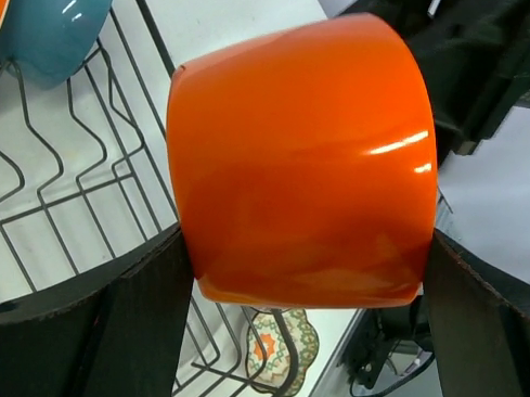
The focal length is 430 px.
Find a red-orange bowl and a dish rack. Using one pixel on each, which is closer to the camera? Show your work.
Red-orange bowl: pixel (301, 137), depth ≈ 12.0 cm
Dish rack: pixel (77, 187), depth ≈ 36.0 cm
Compare the depths: 12.0 < 36.0
Closer: red-orange bowl
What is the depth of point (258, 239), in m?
0.129
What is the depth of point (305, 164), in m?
0.120
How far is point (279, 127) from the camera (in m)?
0.121
